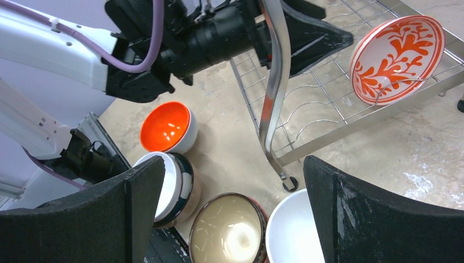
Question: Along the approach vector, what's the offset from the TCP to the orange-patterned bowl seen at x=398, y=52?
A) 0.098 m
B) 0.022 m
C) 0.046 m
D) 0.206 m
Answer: D

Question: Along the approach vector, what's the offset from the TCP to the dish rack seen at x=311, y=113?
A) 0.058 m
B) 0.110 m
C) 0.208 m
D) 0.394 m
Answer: C

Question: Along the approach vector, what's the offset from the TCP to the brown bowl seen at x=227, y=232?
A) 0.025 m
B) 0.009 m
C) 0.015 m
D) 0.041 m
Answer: A

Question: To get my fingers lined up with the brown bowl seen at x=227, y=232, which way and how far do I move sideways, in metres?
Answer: Left 0.011 m.

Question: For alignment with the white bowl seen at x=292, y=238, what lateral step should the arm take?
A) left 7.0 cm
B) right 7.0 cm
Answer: B

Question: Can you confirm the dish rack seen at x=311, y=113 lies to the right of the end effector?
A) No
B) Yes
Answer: B

